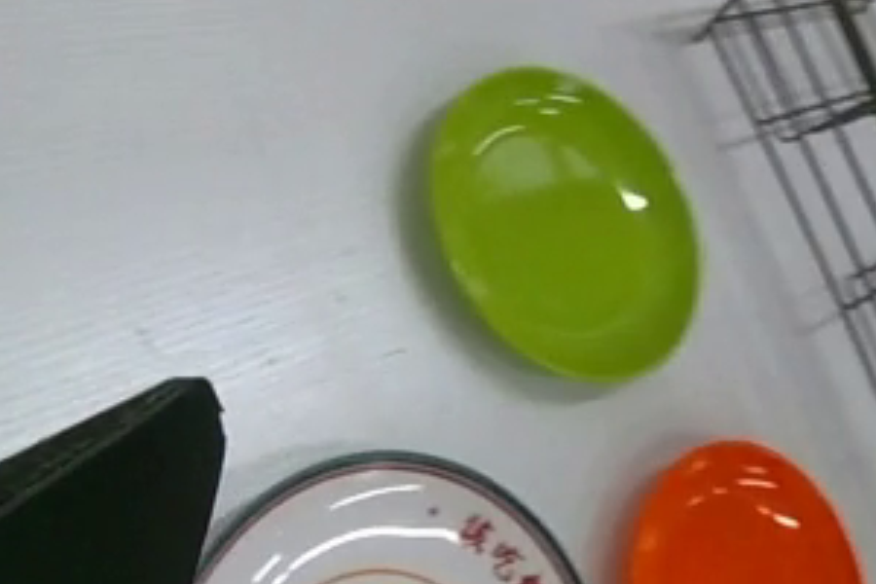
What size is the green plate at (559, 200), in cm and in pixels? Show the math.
True size ≈ 14.8 cm
Edges: (490, 78), (638, 373)
Size in the image = √((638 − 490)² + (373 − 78)²) = 330 px
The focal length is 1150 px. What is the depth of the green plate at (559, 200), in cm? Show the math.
Depth = focal length × true size / size in the image = 1150 × 14.8 / 330 = 51.6 cm
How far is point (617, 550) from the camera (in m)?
0.490
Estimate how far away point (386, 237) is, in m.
0.467
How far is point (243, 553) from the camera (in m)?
0.384
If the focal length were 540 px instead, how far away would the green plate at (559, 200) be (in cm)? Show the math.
Depth = focal length × true size / size in the image = 540 × 14.8 / 330 = 24.2 cm
